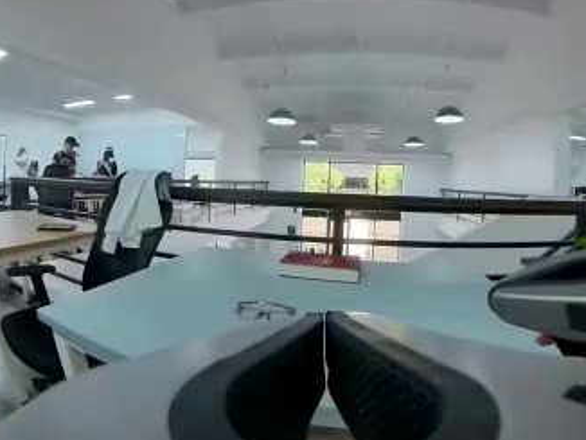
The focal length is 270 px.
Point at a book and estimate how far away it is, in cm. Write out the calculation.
Position in the image: (340, 268)
Endpoints: (282, 263), (360, 271)
Apparent span = √((360 - 282)² + (271 - 263)²) = 78 px
True span ≈ 27.1 cm
Distance = focal length · true span / apparent span = 270 · 27.1 / 78 = 93.8 cm
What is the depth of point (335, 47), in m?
4.737
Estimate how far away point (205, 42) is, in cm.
444.3
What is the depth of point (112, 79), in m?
2.838
